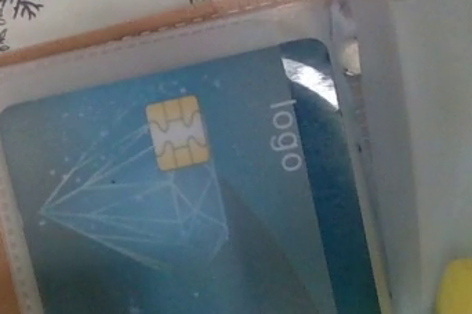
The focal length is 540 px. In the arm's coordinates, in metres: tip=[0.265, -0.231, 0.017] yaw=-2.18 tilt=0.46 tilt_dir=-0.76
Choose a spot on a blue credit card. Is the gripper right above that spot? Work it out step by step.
Blue credit card: at (187, 196)
Going straight down, the gripper lands at: (169, 293)
Gap right in the image: about 0.003 m
Gap up in the image: about 0.019 m
Image right, in the arm's axes = (cos(yaw), sin(yaw)) = (cos(-2.18), sin(-2.18)) = (-0.572, -0.820)
Image up, in the arm's axes = (-sin(yaw), cos(yaw)) = (0.820, -0.572)
Move = gap right * image right + gap up * image up = 0.003 * (-0.572, -0.820) + 0.019 * (0.820, -0.572) = (0.014, -0.013) m
New position = tip + move = (0.265, -0.231) + (0.014, -0.013) = (0.279, -0.244) m
Length of the move = sqrt(0.014^2 + (-0.013)^2) = 0.019 m
Lined up (within 0.02 m)? 0.019 < 0.02, so yes
